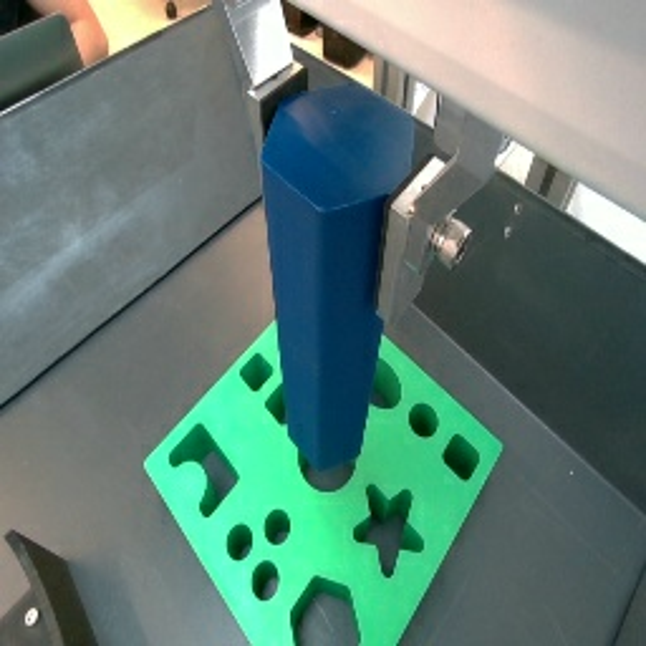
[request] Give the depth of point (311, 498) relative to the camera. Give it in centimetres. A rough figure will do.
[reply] 33 centimetres
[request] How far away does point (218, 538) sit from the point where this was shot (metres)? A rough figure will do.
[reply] 0.32 metres
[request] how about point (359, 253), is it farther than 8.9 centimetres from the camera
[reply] yes
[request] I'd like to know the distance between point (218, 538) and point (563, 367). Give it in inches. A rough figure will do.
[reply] 13 inches
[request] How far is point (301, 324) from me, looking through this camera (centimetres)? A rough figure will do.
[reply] 15 centimetres
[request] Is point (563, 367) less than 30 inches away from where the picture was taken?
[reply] yes
